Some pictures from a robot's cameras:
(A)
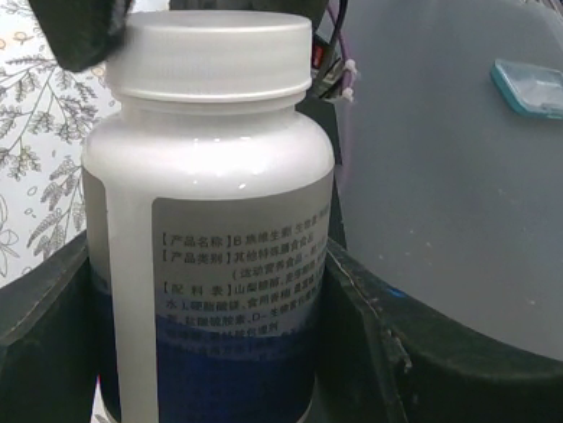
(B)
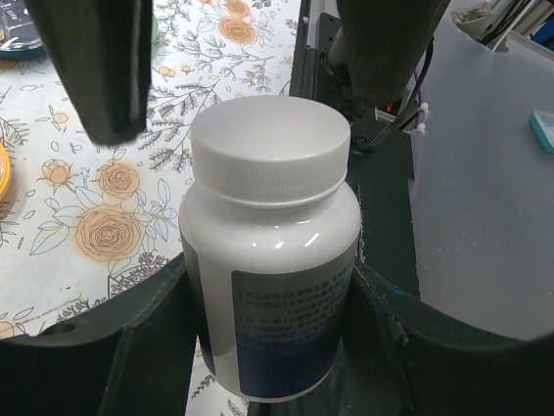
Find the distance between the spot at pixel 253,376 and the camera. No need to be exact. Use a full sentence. The distance between the lens and the spot at pixel 253,376 is 113 millimetres.
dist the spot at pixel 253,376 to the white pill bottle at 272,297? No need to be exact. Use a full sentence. Going straight from the spot at pixel 253,376 to the white pill bottle at 272,297 covers 35 millimetres.
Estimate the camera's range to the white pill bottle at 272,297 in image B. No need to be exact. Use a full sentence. Seen from the camera, the white pill bottle at 272,297 in image B lies at a depth of 93 millimetres.
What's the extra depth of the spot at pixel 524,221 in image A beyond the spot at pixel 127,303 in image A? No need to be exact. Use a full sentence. Relative to the camera, the spot at pixel 524,221 in image A is deeper than the spot at pixel 127,303 in image A by 391 millimetres.
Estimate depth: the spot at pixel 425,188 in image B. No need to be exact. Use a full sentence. By my estimate, the spot at pixel 425,188 in image B is 382 millimetres from the camera.
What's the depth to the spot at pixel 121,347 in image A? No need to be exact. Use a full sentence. The range from the camera to the spot at pixel 121,347 in image A is 108 millimetres.
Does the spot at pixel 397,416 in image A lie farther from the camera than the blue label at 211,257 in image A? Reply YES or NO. NO
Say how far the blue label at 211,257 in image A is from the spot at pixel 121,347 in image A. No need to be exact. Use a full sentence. The spot at pixel 121,347 in image A lies at a distance from the blue label at 211,257 in image A of about 29 millimetres.
